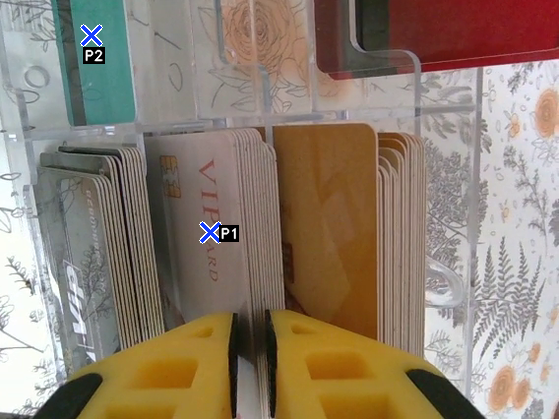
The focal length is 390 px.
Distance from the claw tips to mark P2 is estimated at 11 cm.
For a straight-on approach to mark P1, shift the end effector 1 cm to the left and 2 cm up.
